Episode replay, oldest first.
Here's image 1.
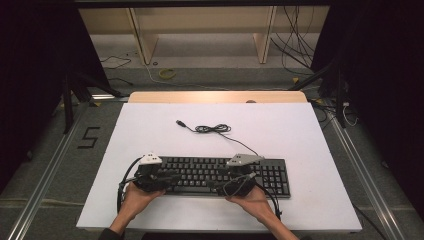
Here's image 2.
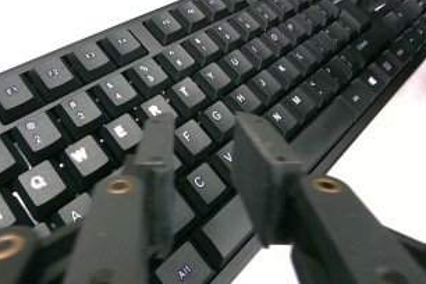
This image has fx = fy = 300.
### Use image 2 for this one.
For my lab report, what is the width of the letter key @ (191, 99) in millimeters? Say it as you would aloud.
Sixteen millimetres.

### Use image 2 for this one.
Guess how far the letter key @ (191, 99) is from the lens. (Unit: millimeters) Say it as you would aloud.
One hundred forty-six millimetres.

